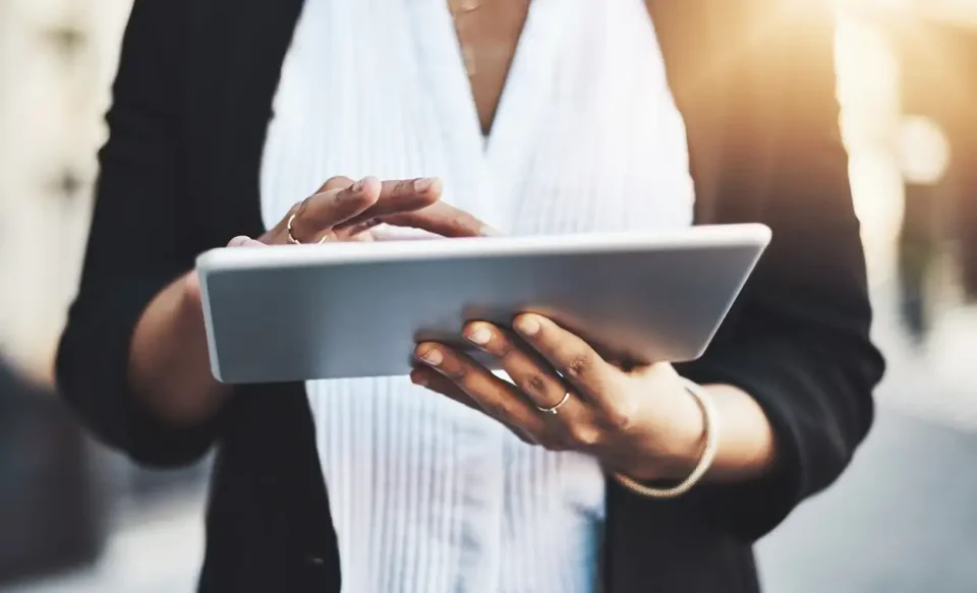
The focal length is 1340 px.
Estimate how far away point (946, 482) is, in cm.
78.5
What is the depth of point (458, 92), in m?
0.708
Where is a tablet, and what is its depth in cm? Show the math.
Location: (461, 289)
Opposite edges: (205, 317), (746, 277)
Apparent span = √((746 − 205)² + (317 − 277)²) = 542 px
Physical span ≈ 21.6 cm
Distance = focal length × physical span ÷ apparent span = 1340 × 21.6 ÷ 542 = 53.4 cm
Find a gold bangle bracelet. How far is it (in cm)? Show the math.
Location: (703, 458)
Opposite edges: (652, 497), (714, 405)
Apparent span = √((714 − 652)² + (497 − 405)²) = 111 px
Physical span ≈ 5.3 cm
Distance = focal length × physical span ÷ apparent span = 1340 × 5.3 ÷ 111 = 64.0 cm
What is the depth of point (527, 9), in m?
0.735
